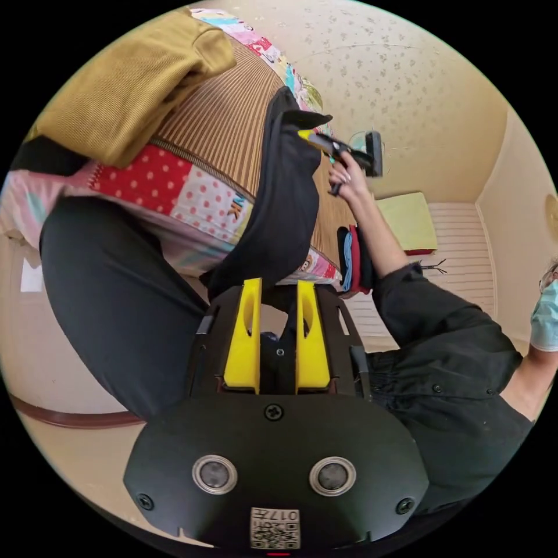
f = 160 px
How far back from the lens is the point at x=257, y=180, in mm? 323 millimeters from the camera.
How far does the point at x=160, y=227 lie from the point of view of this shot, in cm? Close to 22.9 centimeters.
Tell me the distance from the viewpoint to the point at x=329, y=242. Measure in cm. Roughly 77.4 centimeters from the viewpoint.
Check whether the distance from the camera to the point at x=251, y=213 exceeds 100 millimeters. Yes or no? Yes
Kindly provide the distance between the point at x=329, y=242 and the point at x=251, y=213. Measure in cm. 54.5 centimeters
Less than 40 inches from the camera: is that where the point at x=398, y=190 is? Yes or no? No
